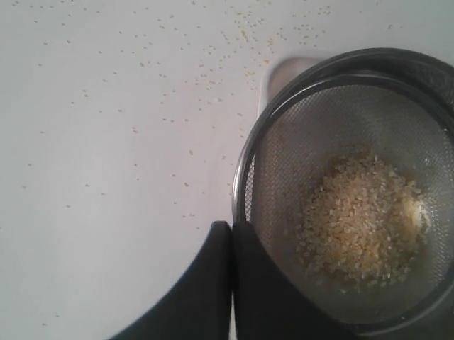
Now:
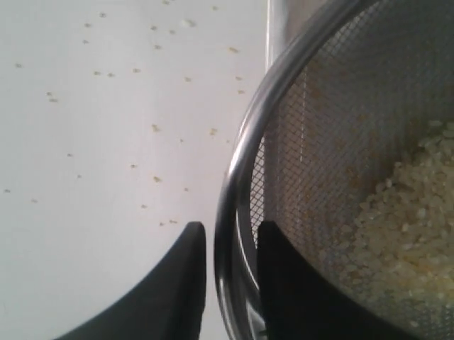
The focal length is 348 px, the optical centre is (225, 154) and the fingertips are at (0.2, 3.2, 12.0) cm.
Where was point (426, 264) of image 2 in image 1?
[344, 237]
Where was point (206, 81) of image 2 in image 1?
[223, 129]
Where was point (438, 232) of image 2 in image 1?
[348, 213]
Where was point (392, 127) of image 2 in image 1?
[322, 161]
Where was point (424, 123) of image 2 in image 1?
[337, 157]
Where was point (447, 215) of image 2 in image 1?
[352, 203]
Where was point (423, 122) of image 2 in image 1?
[337, 157]
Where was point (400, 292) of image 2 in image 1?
[333, 262]
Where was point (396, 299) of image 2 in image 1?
[331, 269]
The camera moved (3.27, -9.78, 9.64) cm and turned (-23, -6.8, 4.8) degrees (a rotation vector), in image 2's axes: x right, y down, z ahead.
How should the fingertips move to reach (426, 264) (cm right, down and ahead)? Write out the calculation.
In image 1: (344, 237)
Lens distortion: small
With the camera's turn undone = (344, 237) rotated by (23, 6.8, -4.8) degrees = (392, 83)
Disparity in y = 83 - 264 = -181 px
Pixels from centre = 83 - 154 = -71 px
Depth = (focal length × move down - pixels from centre × move ahead) / disparity = (348 × (-9.78) - (-71) × 9.64) / (-181) = (-3403.44 - (-684.44)) / (-181) = -2719 / (-181) = 15.0 cm
Right of the camera ≈ 8.5 cm
Down from the camera ≈ 4.7 cm
Offset = (right, down, depth) - fingertips = (8.5, 4.7, 15.0) - (0.2, 3.2, 12.0) = (8.3, 1.5, 3.0) cm
Would closing now pinch that exact spot? no
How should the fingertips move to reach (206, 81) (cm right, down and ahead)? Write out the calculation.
In image 1: (223, 129)
Lens distortion: small
With the camera's turn undone = (223, 129) rotated by (23, 6.8, -4.8) degrees = (258, -26)
Disparity in y = -26 - 81 = -107 px
Pixels from centre = -26 - 154 = -180 px
Depth = (focal length × move down - pixels from centre × move ahead) / disparity = (348 × (-9.78) - (-180) × 9.64) / (-107) = (-3403.44 - (-1735.2)) / (-107) = -1668.24 / (-107) = 15.6 cm
Right of the camera = (x - centre x) × depth / focal length = (206 - 225) × 15.6 / 348 = -0.9 cm
Down from the camera = (y - centre y) × depth / focal length = (81 - 154) × 15.6 / 348 = -3.3 cm
Offset = (right, down, depth) - fingertips = (-0.9, -3.3, 15.6) - (0.2, 3.2, 12.0) = (-1.1, -6.5, 3.6) cm
Would closing now pinch that exact spot? no
